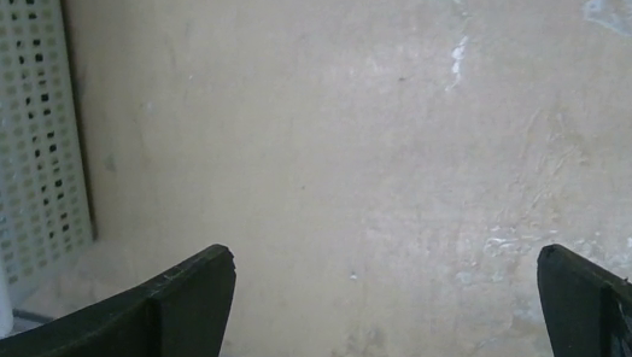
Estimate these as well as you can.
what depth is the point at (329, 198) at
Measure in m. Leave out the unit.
0.351
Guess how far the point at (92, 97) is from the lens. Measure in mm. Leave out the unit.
475
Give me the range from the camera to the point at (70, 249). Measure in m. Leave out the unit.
0.496
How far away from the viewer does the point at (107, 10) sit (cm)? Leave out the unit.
43.1
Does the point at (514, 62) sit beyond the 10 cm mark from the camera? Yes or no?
Yes
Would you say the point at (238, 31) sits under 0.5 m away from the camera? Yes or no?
Yes
